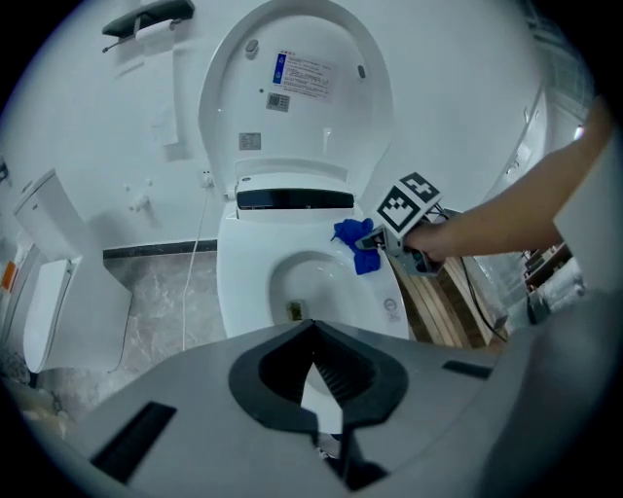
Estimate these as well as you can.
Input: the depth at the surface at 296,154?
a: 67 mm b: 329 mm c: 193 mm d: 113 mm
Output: b
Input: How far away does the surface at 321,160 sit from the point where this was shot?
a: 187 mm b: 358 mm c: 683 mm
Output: b
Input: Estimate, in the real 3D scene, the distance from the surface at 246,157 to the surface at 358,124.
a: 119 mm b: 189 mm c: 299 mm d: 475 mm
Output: c
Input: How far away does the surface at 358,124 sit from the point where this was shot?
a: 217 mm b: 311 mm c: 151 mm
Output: b
